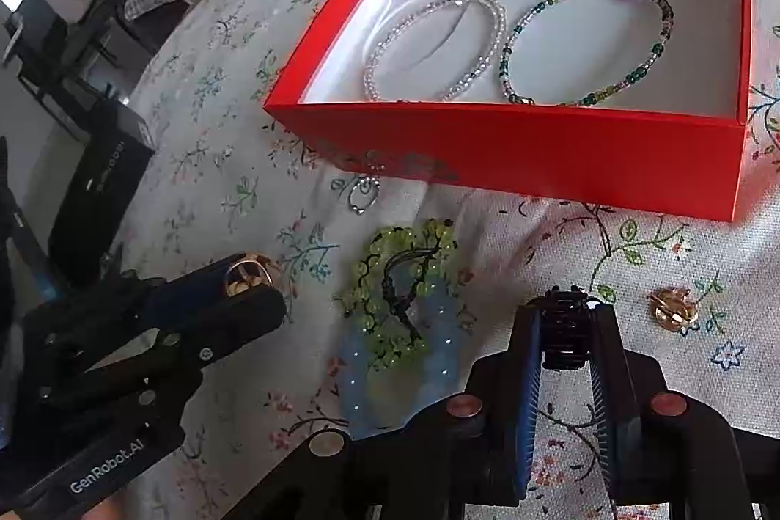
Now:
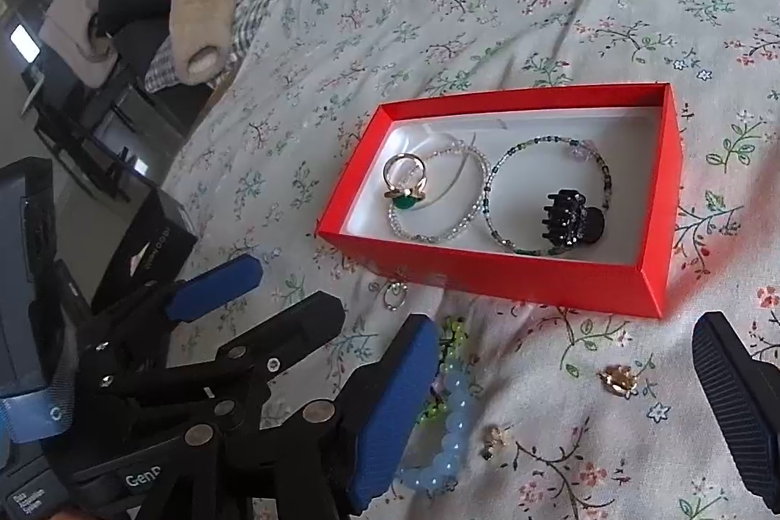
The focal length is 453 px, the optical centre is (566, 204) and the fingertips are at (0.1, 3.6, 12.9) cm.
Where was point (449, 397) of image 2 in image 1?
[430, 331]
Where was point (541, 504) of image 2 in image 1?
[561, 488]
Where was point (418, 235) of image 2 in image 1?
[400, 100]
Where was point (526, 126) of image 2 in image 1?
out of view
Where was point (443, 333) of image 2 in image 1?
[424, 240]
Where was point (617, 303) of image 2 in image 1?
[672, 197]
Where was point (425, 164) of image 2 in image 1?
[414, 19]
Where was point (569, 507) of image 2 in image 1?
[602, 495]
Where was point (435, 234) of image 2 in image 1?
[424, 97]
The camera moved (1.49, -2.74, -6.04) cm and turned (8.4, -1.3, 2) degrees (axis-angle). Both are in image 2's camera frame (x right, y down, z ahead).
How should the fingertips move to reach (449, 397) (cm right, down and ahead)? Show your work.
Same point in image 1: (430, 331)
Lens distortion: too large to triangulate
Depth by eye ≈ 20.2 cm
Right of the camera ≈ -5.7 cm
Down from the camera ≈ 9.4 cm
Offset = (right, down, depth) - fingertips = (-5.7, 9.4, 20.2) - (0.1, 3.6, 12.9) = (-5.8, 5.8, 7.3) cm
Would closing now pinch that exact spot? no
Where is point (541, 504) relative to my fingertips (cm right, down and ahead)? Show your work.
Same point in image 1: (561, 488)
Lens distortion: too large to triangulate
Depth by eye ≈ 16.3 cm
Right of the camera ≈ -1.1 cm
Down from the camera ≈ 12.8 cm
Offset = (right, down, depth) - fingertips = (-1.1, 12.8, 16.3) - (0.1, 3.6, 12.9) = (-1.2, 9.2, 3.4) cm
Would closing now pinch that exact spot? no
